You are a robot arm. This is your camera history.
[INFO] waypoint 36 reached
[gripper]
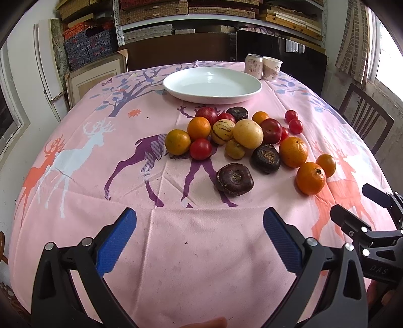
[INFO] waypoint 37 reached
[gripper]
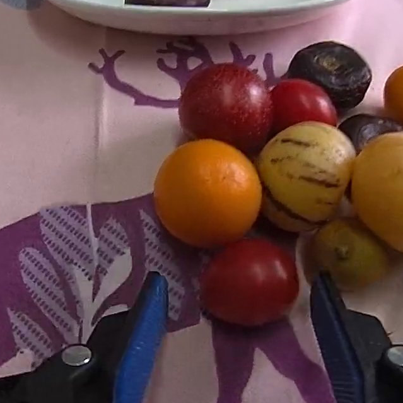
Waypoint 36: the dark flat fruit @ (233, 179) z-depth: 174 millimetres.
